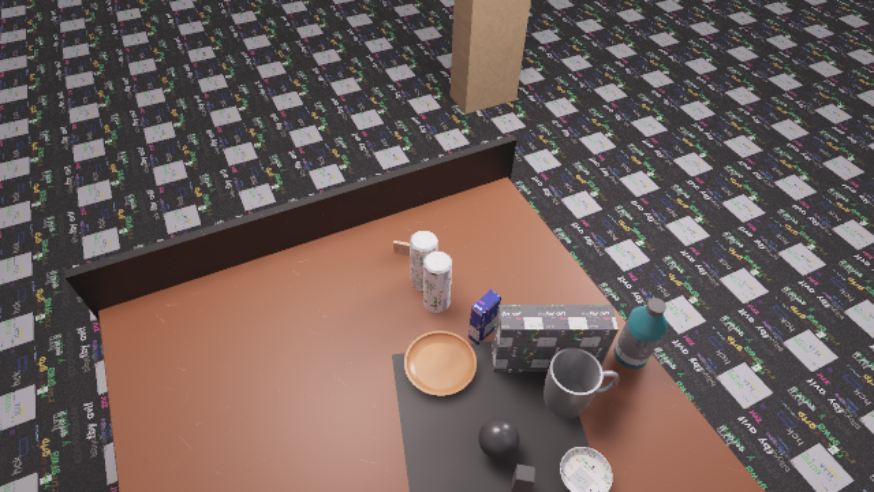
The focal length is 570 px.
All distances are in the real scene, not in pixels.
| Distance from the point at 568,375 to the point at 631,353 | 119 millimeters |
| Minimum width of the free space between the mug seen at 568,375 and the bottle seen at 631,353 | 67 millimeters |
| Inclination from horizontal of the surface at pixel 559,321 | 0° |
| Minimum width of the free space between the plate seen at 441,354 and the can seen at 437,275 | 48 millimeters |
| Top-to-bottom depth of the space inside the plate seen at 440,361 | 13 millimeters |
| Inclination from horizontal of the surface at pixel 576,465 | 1° |
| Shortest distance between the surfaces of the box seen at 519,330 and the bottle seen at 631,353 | 37 millimeters |
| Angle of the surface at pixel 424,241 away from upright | 89° |
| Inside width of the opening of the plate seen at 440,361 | 123 millimeters |
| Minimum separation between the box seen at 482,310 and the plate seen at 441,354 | 15 millimeters |
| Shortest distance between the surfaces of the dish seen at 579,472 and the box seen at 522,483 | 48 millimeters |
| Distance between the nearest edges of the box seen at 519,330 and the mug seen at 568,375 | 8 millimeters |
